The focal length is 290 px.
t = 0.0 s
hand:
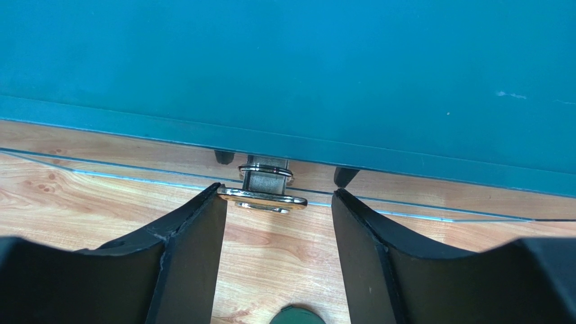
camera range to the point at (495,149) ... 101 mm.
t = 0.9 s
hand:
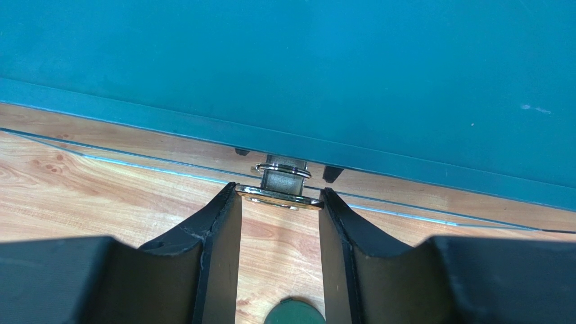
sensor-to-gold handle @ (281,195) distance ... 116 mm.
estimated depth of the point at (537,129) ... 101 mm.
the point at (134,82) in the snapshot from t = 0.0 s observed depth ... 99 mm.
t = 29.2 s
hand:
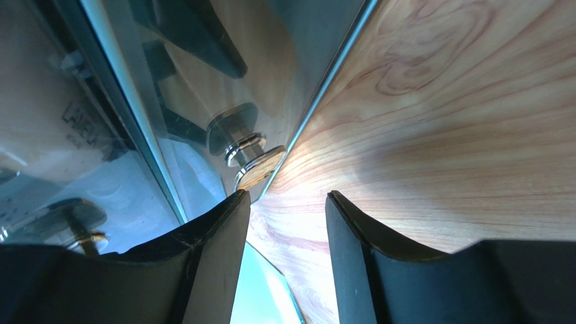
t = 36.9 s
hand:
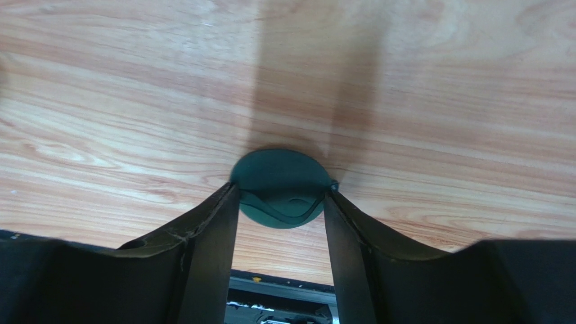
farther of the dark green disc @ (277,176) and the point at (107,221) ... The point at (107,221).
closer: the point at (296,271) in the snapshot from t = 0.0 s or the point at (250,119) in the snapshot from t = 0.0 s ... The point at (250,119) in the snapshot from t = 0.0 s.
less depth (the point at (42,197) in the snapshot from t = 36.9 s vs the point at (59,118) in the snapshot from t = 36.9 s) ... The point at (59,118) in the snapshot from t = 36.9 s.
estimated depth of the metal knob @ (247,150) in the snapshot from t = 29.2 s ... 139 mm.
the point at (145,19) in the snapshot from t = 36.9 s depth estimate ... 112 mm.
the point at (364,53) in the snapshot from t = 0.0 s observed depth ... 107 mm.
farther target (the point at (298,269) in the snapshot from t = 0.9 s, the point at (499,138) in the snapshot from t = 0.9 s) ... The point at (298,269) in the snapshot from t = 0.9 s.
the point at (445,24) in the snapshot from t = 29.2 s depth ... 82 mm.
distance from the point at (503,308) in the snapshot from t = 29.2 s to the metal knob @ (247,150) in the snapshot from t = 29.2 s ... 118 mm.
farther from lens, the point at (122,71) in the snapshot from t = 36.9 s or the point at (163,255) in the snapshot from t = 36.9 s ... The point at (122,71) in the snapshot from t = 36.9 s.
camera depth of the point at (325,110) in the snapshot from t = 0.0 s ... 101 mm.
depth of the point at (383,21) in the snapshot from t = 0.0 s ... 111 mm.
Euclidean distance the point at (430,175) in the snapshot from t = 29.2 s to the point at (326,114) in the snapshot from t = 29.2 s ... 59 mm.
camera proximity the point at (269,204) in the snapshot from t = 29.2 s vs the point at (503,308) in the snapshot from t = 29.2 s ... The point at (503,308) in the snapshot from t = 29.2 s.
